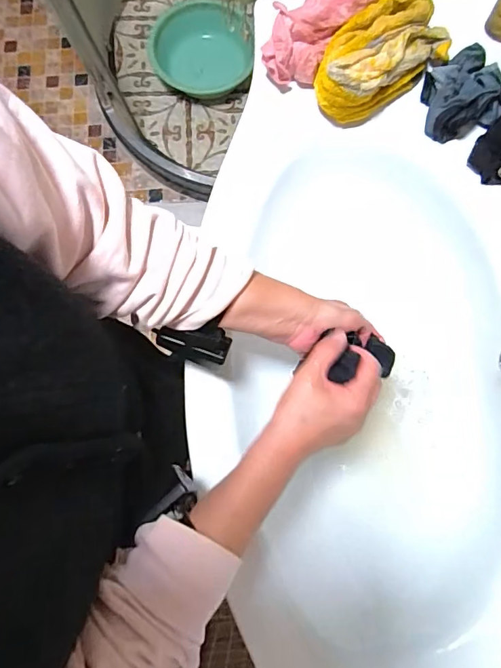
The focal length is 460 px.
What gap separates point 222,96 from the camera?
152.6 cm

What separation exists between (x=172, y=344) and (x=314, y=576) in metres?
0.324

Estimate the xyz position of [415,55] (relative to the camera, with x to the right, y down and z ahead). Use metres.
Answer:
(0.203, -0.343, 0.521)

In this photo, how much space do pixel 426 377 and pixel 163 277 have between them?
417 mm

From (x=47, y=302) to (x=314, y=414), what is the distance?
0.754ft

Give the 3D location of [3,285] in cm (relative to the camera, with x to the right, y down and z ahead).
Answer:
(-12.3, -2.5, 23.4)

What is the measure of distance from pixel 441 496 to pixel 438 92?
1.671ft

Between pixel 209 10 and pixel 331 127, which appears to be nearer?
pixel 331 127

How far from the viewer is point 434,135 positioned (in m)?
0.559

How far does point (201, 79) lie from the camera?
147.8 cm

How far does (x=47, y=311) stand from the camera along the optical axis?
0.269 meters

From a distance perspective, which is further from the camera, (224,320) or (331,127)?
(331,127)

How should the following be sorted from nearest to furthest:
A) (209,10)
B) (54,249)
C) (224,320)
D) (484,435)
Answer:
(54,249) → (224,320) → (484,435) → (209,10)

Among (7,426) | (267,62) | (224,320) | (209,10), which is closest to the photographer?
(7,426)

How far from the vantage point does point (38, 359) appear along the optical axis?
0.260 meters

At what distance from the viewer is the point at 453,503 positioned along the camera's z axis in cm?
58.1

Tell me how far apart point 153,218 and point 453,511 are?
499mm

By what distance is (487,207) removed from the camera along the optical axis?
56.2 centimetres

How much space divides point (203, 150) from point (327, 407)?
1.319 m

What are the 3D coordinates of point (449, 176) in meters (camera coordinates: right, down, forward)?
(0.258, -0.205, 0.563)

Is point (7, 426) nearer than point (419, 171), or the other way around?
point (7, 426)

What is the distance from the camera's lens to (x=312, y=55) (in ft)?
1.706

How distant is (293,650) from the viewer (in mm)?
510
